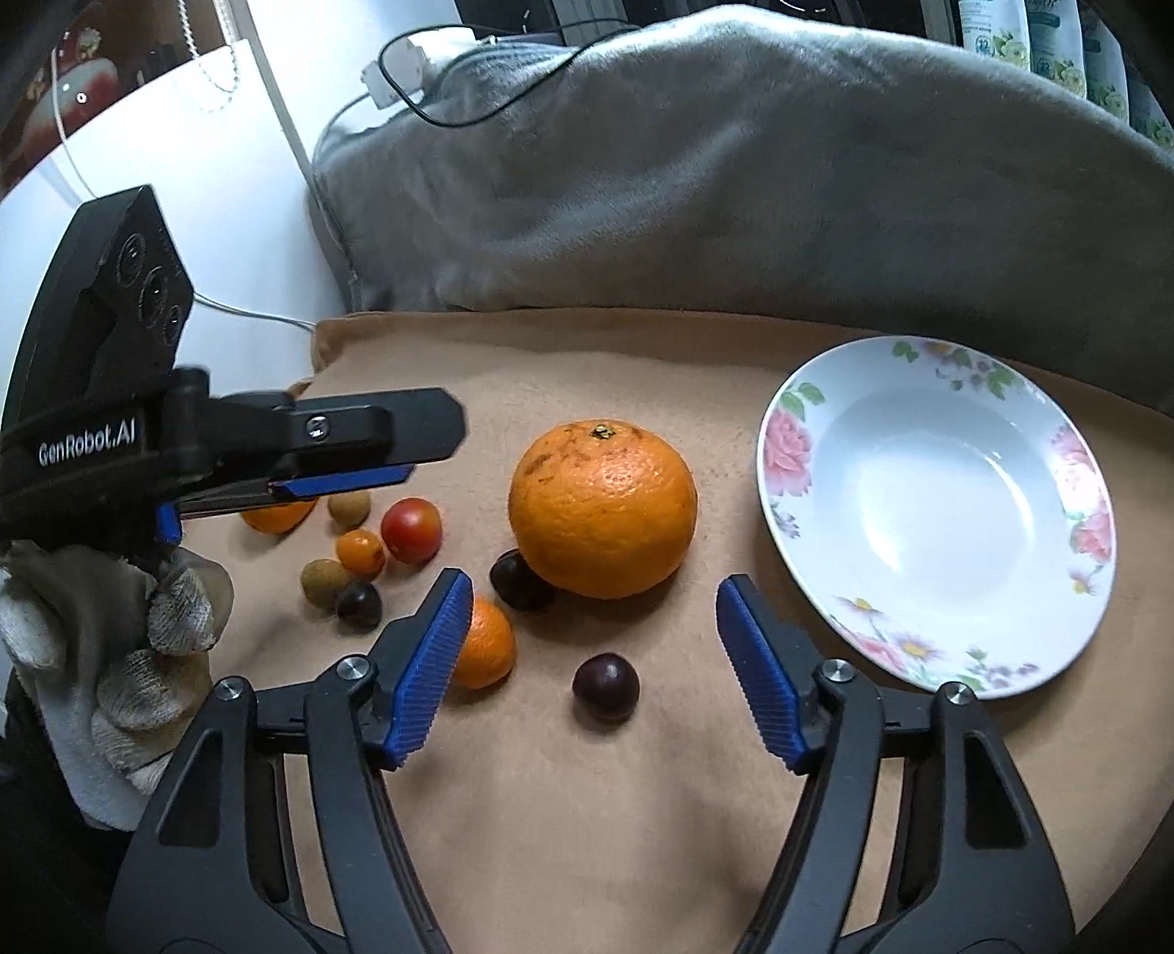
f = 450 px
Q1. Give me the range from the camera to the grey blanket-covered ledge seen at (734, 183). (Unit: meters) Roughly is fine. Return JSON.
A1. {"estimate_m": 0.18}

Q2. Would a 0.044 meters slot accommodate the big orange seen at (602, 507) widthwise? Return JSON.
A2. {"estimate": false}

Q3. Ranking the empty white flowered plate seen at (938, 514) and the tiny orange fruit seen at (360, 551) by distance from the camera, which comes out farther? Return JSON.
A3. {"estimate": "tiny orange fruit"}

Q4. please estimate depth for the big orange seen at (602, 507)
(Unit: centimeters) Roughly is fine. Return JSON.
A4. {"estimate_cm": 14}

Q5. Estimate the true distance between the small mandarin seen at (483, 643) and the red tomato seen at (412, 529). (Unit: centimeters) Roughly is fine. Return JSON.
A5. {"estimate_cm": 8}

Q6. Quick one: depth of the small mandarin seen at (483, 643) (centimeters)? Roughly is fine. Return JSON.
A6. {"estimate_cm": 15}

